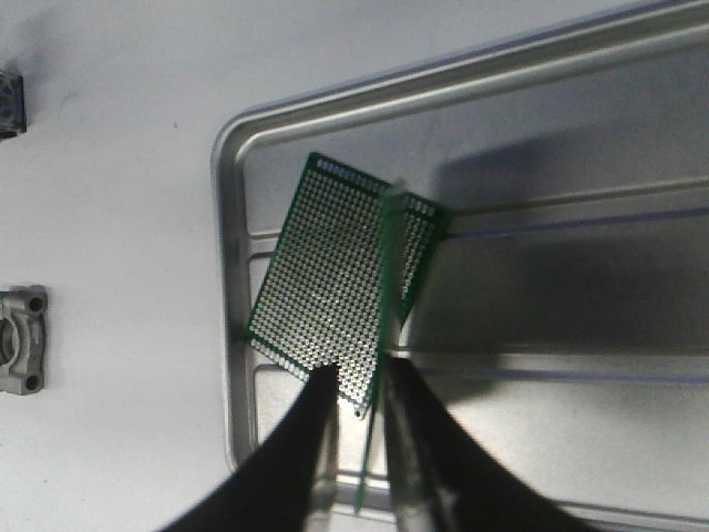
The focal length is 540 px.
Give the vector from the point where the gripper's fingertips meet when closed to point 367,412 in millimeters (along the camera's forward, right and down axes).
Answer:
(78, 3, 25)

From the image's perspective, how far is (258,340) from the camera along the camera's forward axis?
217 mm

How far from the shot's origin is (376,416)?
19.2cm

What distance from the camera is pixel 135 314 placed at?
0.257m

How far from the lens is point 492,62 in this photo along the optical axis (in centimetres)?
17.0

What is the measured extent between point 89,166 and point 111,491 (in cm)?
15.8

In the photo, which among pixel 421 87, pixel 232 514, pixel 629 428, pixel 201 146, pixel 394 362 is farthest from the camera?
pixel 201 146

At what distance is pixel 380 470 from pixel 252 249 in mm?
96

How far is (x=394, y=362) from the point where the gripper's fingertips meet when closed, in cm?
1.2

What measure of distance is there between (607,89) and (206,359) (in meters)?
0.182

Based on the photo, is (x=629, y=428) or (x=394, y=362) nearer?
(x=394, y=362)

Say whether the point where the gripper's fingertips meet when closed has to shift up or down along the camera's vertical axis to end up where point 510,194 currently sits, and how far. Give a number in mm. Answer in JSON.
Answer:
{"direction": "up", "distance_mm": 50}

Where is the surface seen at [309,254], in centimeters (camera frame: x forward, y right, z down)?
(20.6, -1.6, 0.0)

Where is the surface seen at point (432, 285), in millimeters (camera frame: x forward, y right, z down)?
(183, 27, 11)

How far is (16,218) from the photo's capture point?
30.4 cm

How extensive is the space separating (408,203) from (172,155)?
12.0cm

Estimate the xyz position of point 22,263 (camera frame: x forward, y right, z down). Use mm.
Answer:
(301, -179, 5)

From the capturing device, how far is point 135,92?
0.259 meters

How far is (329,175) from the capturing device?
202mm

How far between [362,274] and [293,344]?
0.134ft

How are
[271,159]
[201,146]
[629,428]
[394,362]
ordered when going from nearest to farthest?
[394,362] < [629,428] < [271,159] < [201,146]

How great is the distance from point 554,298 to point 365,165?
0.078m

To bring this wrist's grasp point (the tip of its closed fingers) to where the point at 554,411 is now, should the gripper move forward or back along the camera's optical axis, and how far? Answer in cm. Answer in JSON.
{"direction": "forward", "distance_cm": 4.7}

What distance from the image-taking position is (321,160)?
20.3 centimetres

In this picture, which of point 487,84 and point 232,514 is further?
point 487,84

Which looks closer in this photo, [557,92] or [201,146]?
[557,92]

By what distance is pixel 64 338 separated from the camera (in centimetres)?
28.2
